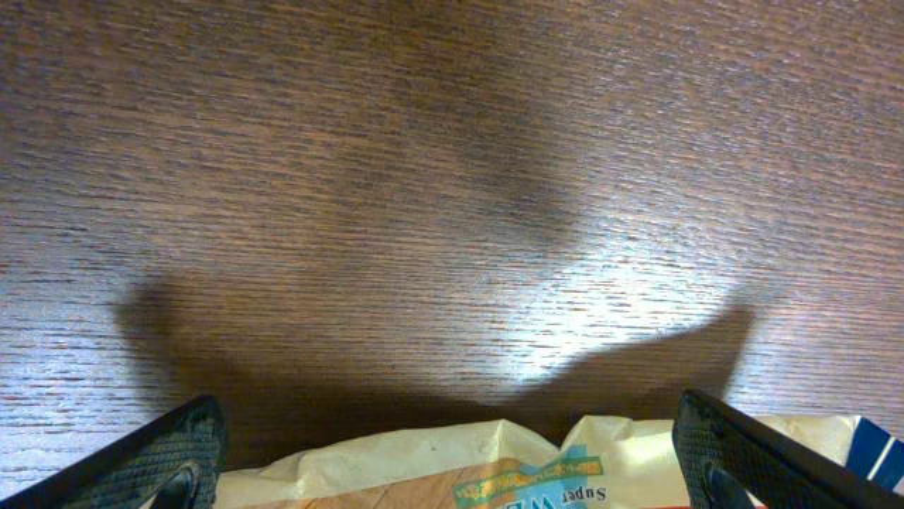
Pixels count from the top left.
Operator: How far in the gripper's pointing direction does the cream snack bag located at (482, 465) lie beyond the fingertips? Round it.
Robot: 1 cm.
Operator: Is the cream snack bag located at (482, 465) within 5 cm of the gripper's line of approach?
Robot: Yes.
